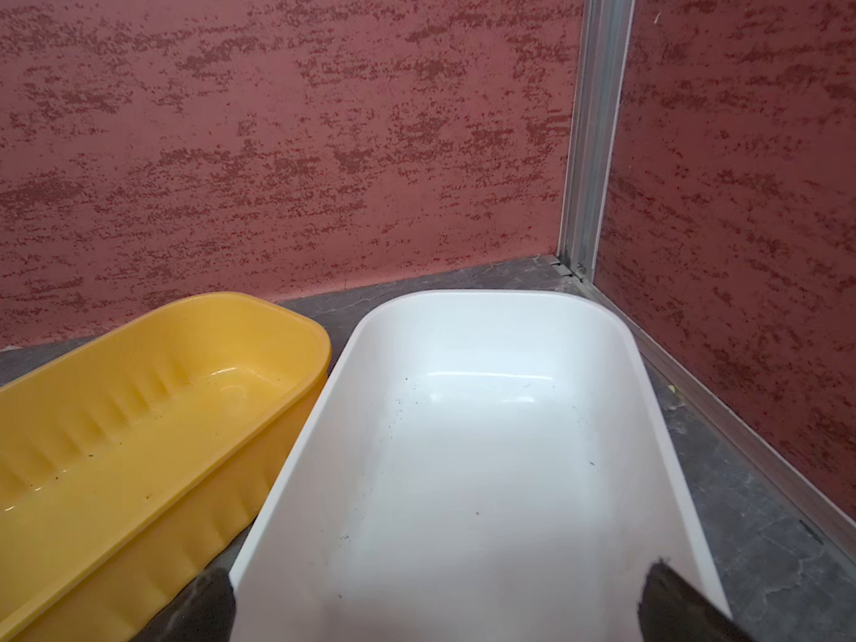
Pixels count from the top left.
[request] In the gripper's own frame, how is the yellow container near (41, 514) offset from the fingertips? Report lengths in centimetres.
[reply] Left: 23.1 cm; down: 10.4 cm; forward: 12.3 cm
